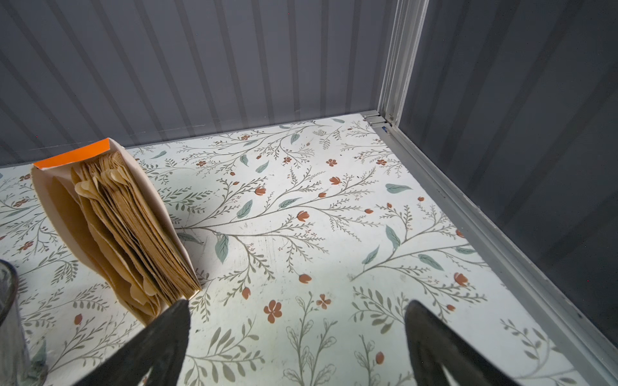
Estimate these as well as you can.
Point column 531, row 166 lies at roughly 24 cm from the camera.
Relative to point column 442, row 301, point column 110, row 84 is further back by 19 cm.
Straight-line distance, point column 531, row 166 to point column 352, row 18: 33 cm.
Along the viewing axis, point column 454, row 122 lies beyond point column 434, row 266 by 12 cm.
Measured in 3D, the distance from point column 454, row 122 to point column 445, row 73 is 7 cm.
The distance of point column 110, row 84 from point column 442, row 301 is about 56 cm.
